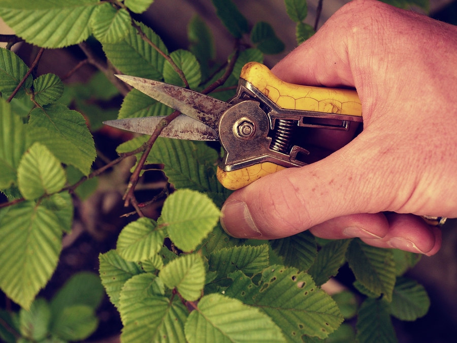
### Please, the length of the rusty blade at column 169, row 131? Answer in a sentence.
The object referred to as the rusty blade at column 169, row 131 is roughly 5.2 cm long.

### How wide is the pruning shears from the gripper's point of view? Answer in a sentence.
To fit around the pruning shears, the fingers should spread 5.6 cm.

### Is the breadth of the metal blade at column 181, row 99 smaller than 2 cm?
Yes

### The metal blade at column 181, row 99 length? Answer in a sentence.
Physically, the metal blade at column 181, row 99 is about 4.9 cm in length.

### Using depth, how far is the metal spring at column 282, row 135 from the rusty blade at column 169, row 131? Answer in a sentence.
The direct distance between the metal spring at column 282, row 135 and the rusty blade at column 169, row 131 works out to 5.3 cm.

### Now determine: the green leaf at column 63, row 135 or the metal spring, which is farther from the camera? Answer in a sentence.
Between the green leaf at column 63, row 135 and the metal spring, the greater distance from the camera belongs to the metal spring.

